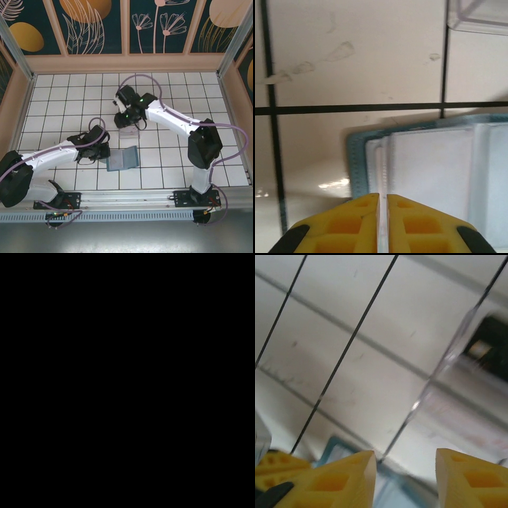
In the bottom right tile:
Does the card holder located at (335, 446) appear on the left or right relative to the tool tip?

left

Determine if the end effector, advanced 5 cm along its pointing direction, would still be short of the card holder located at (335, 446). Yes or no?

yes

